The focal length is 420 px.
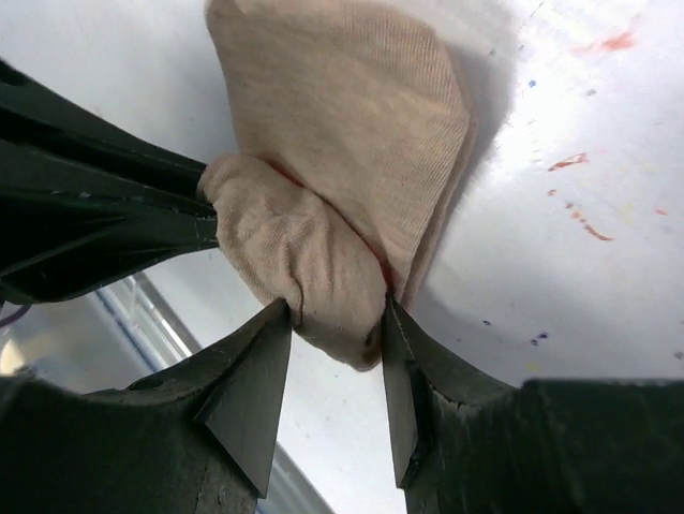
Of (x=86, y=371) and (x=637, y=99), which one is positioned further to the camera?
(x=86, y=371)

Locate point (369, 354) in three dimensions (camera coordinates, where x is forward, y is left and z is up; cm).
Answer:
(14.7, -1.0, -3.4)

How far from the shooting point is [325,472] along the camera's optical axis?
0.757 ft

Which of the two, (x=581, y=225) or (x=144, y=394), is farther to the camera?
(x=581, y=225)

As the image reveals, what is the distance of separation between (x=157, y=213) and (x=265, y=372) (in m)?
0.07

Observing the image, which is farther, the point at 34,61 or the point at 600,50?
the point at 34,61

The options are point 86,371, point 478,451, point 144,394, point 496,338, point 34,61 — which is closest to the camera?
point 478,451

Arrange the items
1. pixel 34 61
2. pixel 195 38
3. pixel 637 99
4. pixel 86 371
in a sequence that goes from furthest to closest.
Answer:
pixel 86 371, pixel 34 61, pixel 195 38, pixel 637 99

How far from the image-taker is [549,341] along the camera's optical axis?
0.12m

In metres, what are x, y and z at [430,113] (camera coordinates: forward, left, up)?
(0.108, -0.023, 0.037)

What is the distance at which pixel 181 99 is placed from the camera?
0.639 feet

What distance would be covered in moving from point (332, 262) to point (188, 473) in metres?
0.08

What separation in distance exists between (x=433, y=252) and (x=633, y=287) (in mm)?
55

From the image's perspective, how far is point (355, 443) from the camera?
203mm

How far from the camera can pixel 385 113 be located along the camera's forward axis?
11.6 cm

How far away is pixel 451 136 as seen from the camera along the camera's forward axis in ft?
0.35

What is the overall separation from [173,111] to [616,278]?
0.20 meters

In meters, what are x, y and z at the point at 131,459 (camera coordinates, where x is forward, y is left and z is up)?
(0.050, 0.025, -0.024)

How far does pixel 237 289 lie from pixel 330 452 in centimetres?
9.8

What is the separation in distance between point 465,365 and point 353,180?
7.0cm

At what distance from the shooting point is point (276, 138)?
0.463ft

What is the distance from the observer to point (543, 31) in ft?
0.32

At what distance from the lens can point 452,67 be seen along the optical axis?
10.2 cm
